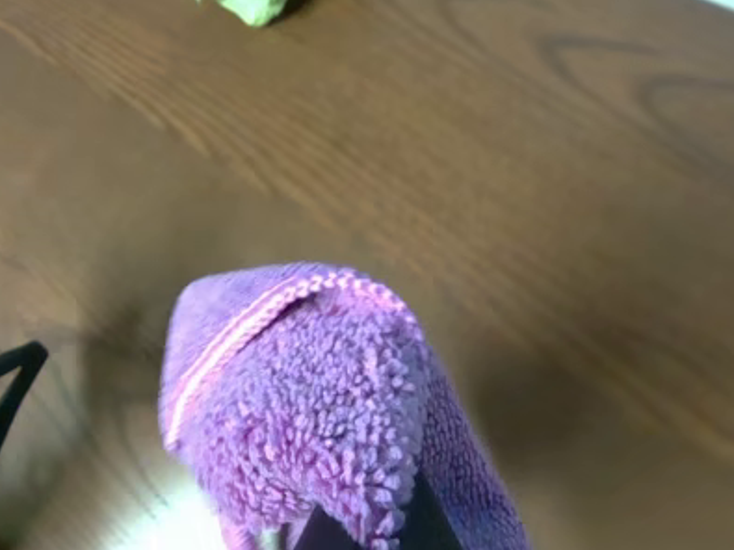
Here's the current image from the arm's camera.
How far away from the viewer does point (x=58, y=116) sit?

606 mm, roughly.

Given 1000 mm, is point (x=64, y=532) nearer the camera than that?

yes

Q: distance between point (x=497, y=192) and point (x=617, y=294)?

Roughly 126 mm in a straight line.

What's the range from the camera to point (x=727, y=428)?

Estimated at 415 mm.

